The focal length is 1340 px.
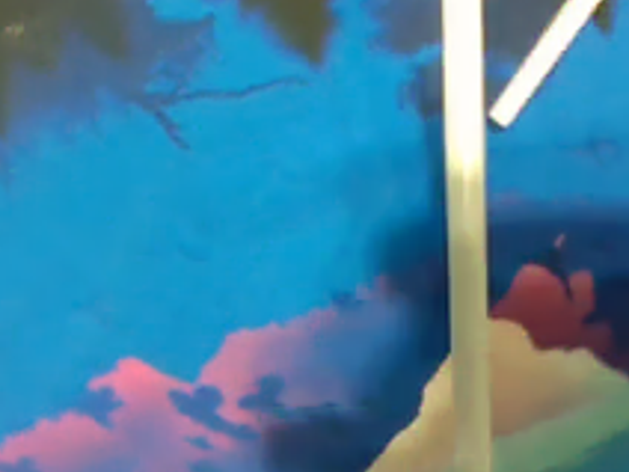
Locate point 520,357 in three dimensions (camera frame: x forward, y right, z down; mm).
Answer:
(473, 72, 43)

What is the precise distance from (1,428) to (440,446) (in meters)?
0.153

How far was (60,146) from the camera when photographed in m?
0.444

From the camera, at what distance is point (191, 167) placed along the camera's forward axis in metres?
0.450

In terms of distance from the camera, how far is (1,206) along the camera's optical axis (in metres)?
0.444

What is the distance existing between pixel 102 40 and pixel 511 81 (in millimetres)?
139

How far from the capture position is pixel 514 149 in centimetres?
46.4

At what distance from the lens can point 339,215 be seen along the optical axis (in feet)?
1.505

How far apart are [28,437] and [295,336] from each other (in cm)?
9.8

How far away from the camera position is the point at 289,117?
1.486 feet

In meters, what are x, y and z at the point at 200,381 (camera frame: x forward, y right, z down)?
(0.459, -0.039, 0.050)

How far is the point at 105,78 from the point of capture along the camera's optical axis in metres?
0.443

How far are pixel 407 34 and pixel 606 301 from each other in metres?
0.117

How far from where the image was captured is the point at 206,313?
45.7 cm

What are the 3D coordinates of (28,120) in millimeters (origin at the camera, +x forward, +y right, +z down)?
(442, -95, -38)

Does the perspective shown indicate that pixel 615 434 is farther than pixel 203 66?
Yes

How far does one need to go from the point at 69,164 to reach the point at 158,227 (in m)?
0.036

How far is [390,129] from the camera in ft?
1.501

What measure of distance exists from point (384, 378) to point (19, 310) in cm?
12.8
